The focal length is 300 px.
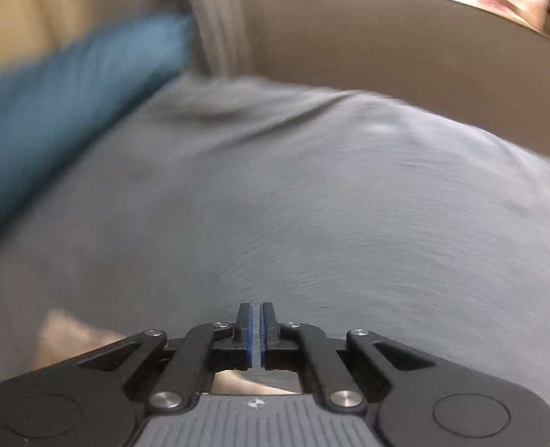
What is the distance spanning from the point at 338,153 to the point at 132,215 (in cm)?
22.5

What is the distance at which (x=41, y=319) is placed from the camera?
208 mm

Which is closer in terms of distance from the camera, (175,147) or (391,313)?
(391,313)

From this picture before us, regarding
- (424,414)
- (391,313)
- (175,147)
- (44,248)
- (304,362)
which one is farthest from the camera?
(175,147)

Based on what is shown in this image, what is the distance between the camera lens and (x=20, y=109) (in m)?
0.292

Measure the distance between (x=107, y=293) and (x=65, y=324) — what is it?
4.7 cm

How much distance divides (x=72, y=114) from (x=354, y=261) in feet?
1.373

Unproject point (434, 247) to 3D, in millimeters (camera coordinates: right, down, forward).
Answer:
(134, 19, 231)

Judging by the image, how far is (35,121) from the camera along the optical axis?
1.008ft

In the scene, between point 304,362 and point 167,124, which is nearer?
point 304,362

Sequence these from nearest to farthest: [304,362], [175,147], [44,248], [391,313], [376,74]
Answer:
[304,362] → [391,313] → [44,248] → [175,147] → [376,74]

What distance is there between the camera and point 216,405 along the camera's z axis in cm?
5.3

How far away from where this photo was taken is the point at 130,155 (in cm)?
36.0

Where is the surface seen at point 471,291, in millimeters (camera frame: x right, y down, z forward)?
(156, 51, 200)

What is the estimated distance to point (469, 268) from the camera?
21.3 centimetres

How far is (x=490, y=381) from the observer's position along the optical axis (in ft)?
0.171

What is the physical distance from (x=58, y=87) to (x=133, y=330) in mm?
377

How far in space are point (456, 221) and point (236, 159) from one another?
23.5 centimetres

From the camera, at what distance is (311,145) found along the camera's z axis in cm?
33.2

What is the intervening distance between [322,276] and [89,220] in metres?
0.248

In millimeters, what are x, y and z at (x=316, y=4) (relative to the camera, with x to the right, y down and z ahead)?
(147, -708, 800)

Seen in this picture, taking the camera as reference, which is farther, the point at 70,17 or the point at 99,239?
the point at 70,17

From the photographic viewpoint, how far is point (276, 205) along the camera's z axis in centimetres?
27.7
